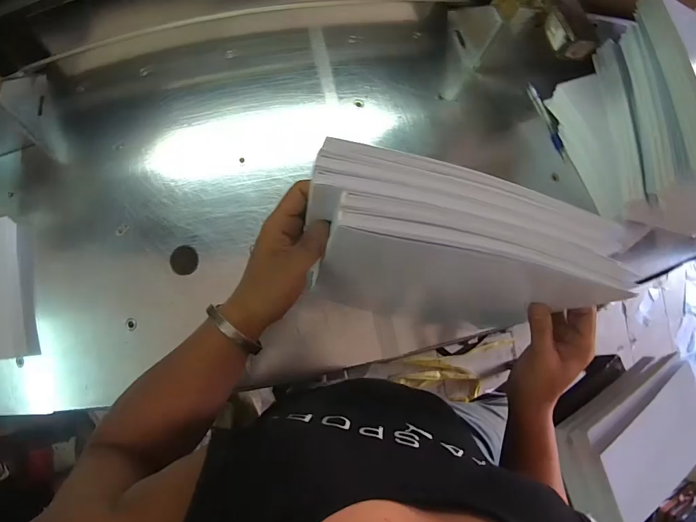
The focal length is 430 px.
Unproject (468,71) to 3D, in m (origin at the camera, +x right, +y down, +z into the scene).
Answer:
(0.209, -0.325, 0.661)

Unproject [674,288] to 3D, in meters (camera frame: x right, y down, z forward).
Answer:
(1.393, 0.142, 1.421)

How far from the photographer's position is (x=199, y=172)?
0.568 meters

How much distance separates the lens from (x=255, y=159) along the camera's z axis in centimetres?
58.0

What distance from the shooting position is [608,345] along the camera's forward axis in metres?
1.367

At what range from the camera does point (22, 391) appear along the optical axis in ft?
1.541

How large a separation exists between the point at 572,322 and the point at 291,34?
588 mm

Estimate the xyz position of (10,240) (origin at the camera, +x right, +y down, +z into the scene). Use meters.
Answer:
(-0.489, -0.021, 0.471)

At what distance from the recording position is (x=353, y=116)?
0.609 meters

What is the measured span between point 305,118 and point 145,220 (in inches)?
10.82

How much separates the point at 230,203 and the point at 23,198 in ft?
1.148

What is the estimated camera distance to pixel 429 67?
0.708m

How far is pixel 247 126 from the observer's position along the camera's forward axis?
1.920 ft

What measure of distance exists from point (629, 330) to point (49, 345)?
177.4 centimetres

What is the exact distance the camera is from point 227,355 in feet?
1.231

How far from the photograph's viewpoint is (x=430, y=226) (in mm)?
269
